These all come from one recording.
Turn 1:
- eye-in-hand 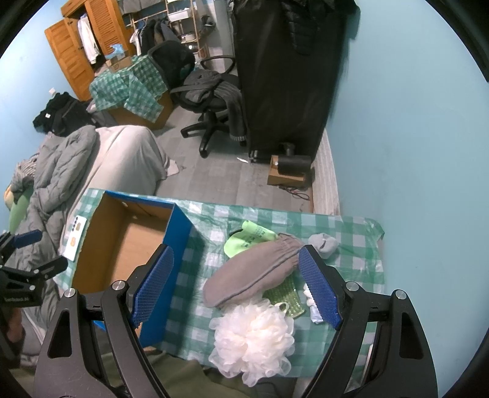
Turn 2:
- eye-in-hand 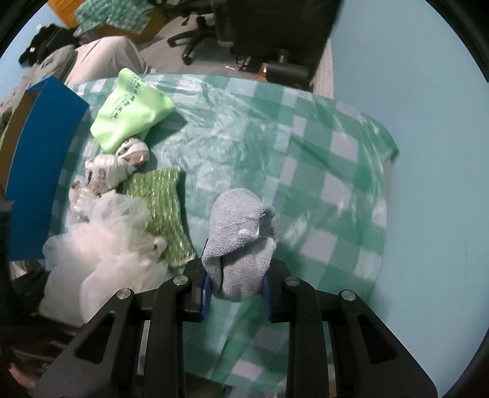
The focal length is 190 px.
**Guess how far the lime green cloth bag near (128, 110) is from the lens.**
Approximately 6.9 inches.

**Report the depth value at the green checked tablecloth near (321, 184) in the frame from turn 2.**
Approximately 7.2 inches.

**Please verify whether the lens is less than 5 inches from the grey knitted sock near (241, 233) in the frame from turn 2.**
Yes.

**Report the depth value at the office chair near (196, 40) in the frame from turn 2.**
The office chair near (196, 40) in the frame from turn 2 sits about 37.4 inches away.

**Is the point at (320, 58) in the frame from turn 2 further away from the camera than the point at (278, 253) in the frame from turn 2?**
Yes.

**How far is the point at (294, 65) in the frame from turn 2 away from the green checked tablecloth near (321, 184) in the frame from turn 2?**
Just about 34.9 inches.

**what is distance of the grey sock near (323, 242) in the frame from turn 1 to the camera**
Depth: 13.6 inches.

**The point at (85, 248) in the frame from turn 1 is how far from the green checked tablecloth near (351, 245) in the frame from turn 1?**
25.1 inches

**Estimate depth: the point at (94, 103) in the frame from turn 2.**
Estimated at 9.1 inches.

